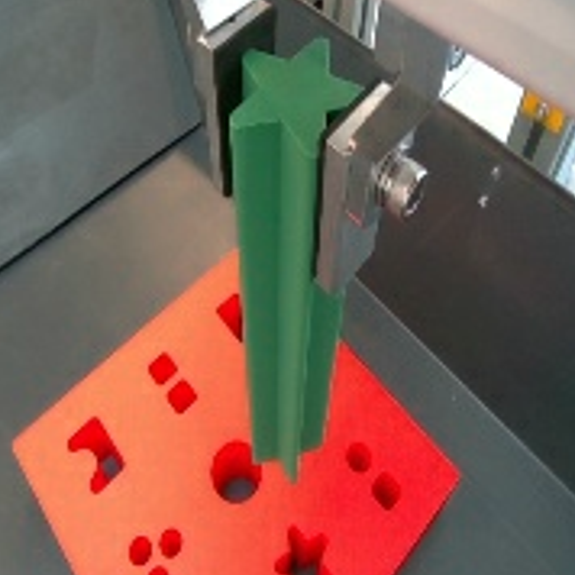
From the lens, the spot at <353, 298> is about 49 centimetres away.
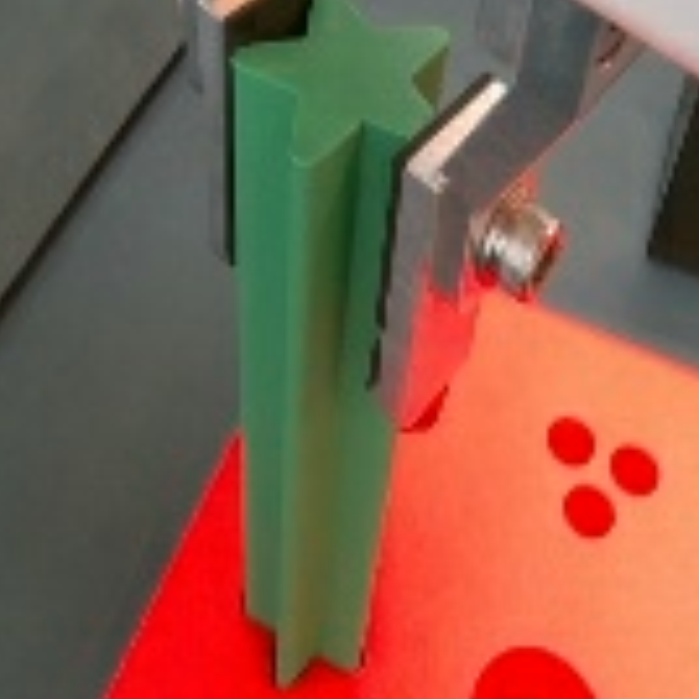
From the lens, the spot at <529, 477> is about 25 centimetres away.
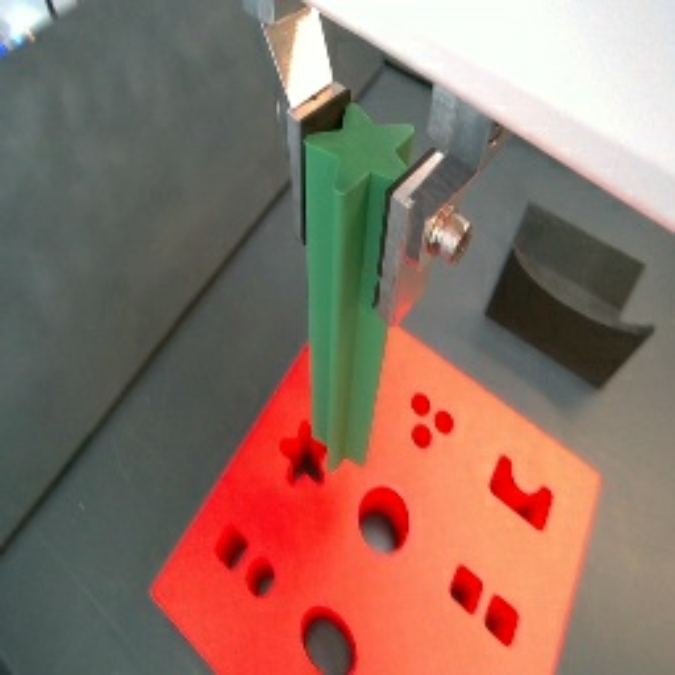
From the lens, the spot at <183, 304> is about 40 centimetres away.
